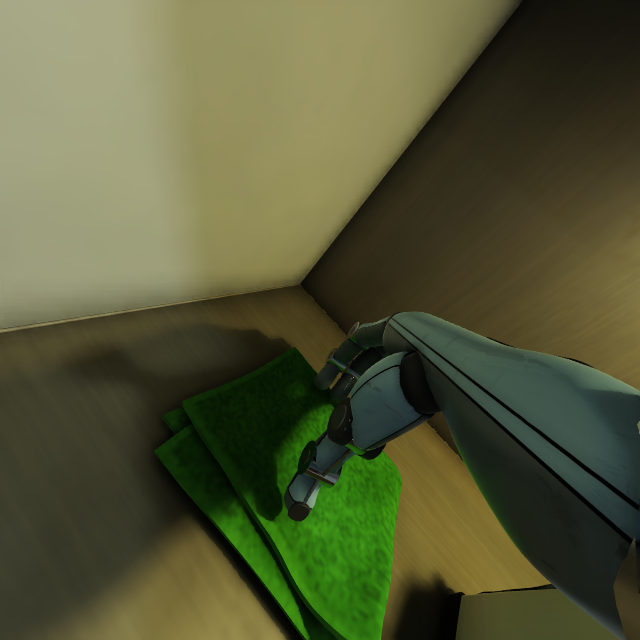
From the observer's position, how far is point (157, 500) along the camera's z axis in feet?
0.439

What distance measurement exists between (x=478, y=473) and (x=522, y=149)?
0.344m

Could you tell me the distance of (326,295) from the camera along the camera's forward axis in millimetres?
402

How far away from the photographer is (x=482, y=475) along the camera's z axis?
0.197 ft

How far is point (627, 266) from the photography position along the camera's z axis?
0.252 m

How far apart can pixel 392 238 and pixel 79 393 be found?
0.339 meters

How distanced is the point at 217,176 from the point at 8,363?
152 mm

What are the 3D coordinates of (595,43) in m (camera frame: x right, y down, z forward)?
(0.248, -0.249, 0.233)

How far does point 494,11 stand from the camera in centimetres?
23.0

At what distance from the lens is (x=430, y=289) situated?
1.097 ft

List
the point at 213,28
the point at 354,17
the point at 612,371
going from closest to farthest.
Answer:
the point at 213,28 < the point at 354,17 < the point at 612,371

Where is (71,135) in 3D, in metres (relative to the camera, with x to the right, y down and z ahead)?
(-0.099, -0.073, 0.102)

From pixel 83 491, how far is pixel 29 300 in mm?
104

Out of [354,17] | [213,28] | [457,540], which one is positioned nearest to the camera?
[213,28]

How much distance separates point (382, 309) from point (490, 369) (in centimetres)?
30.4

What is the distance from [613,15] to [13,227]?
0.463 metres

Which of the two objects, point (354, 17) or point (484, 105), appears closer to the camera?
point (354, 17)

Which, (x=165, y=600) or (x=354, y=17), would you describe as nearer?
(x=165, y=600)

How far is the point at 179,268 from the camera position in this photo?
0.201 meters

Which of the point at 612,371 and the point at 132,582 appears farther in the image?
the point at 612,371

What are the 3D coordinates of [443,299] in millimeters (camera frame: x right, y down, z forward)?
(158, -26, 330)

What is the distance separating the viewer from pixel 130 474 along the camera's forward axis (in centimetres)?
13.4

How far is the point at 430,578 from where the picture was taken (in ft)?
0.664
